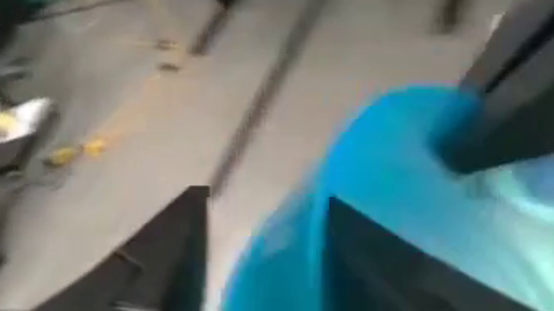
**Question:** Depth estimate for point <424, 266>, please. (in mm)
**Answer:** Estimated at 76 millimeters.

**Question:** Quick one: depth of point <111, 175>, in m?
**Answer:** Roughly 2.484 meters from the viewpoint.

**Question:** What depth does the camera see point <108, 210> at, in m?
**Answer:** About 2.327 meters.

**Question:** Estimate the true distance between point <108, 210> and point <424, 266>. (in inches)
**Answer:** About 94.3 inches apart.

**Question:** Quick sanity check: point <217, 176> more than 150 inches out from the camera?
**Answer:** no

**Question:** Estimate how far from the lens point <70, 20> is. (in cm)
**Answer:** Roughly 408.5 centimeters from the viewpoint.

